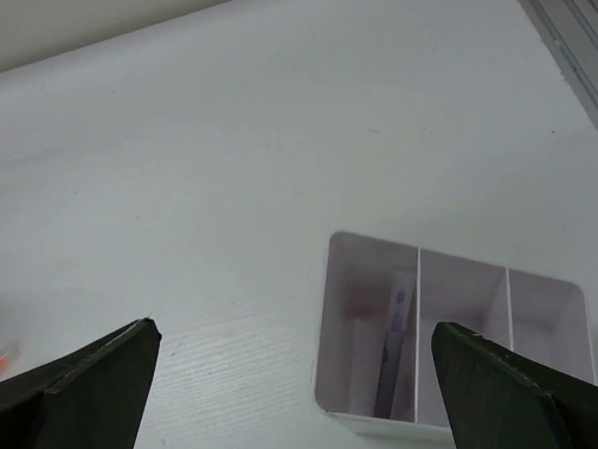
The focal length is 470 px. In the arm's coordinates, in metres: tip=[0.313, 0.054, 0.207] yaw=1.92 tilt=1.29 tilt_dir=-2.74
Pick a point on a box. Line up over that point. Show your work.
Box: pixel (531, 314)
Going straight down, the gripper lands at: (327, 381)
Offset right in the picture: about 0.126 m
Offset up in the picture: about 0.057 m
Picture right, in the arm's axes = (cos(yaw), sin(yaw)) = (cos(1.92), sin(1.92)) = (-0.342, 0.940)
Picture up, in the arm's axes = (-sin(yaw), cos(yaw)) = (-0.940, -0.342)
Move = offset right * picture right + offset up * picture up = 0.126 * (-0.342, 0.940) + 0.057 * (-0.940, -0.342) = (-0.097, 0.099) m
Target = tip + move = (0.313, 0.054) + (-0.097, 0.099) = (0.216, 0.153) m
Distance to move = sqrt((-0.097)^2 + 0.099^2) = 0.139 m
Lined up already (within 0.02 m)? 0.139 >= 0.02, so no
